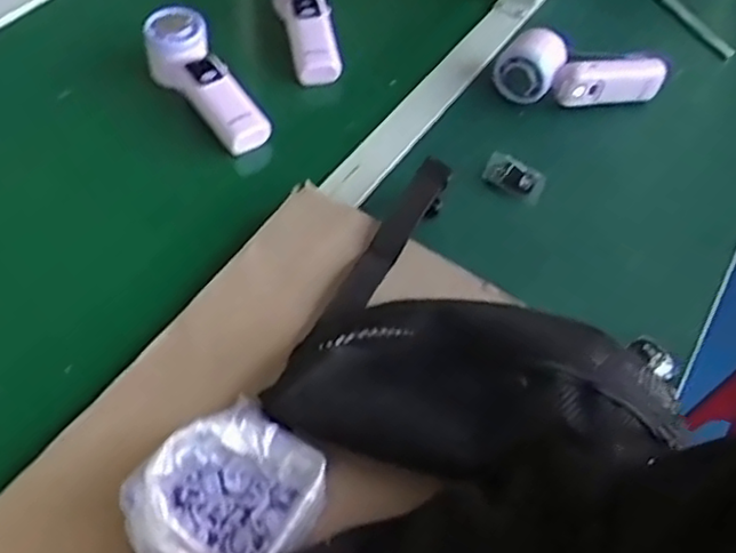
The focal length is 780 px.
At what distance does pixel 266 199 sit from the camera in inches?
29.31

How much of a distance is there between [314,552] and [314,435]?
0.288ft

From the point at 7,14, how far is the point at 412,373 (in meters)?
0.639

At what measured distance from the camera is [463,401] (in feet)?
1.627

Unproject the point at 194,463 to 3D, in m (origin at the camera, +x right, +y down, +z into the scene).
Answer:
(-0.107, 0.116, 0.481)

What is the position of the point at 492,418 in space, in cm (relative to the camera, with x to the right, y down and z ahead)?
(7.8, 9.0, 48.9)

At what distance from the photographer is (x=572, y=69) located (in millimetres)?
747

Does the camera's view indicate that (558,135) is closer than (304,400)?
No

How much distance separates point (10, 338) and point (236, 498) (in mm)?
459

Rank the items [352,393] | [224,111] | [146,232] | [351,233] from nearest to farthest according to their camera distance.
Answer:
1. [352,393]
2. [351,233]
3. [224,111]
4. [146,232]

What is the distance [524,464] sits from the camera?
18.09 inches

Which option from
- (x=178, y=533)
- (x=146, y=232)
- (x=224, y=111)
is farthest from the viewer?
(x=146, y=232)

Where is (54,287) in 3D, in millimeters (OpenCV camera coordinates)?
(-329, 11, 814)

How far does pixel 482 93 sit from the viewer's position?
808mm

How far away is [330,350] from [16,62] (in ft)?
1.560

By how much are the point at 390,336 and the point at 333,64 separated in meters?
0.352

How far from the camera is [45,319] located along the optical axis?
824 mm

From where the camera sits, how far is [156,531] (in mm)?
444

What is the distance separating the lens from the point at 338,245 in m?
0.609

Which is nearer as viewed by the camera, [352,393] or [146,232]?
[352,393]

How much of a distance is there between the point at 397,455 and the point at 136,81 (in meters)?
0.466

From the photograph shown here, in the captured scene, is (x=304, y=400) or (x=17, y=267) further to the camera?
(x=17, y=267)

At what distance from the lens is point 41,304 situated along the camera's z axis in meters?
0.818
